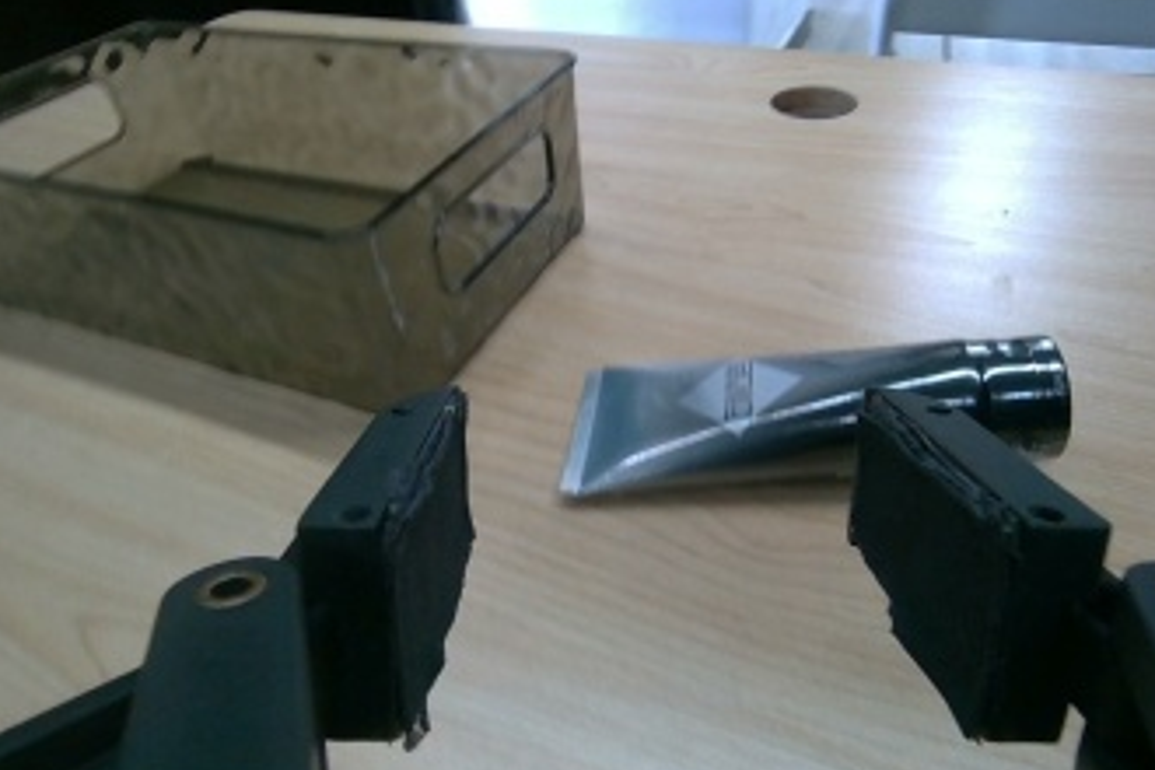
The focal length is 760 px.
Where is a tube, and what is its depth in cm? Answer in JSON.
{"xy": [719, 421], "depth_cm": 22.6}
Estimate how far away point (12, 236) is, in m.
0.29
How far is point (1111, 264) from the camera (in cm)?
30.3
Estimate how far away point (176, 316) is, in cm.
27.6
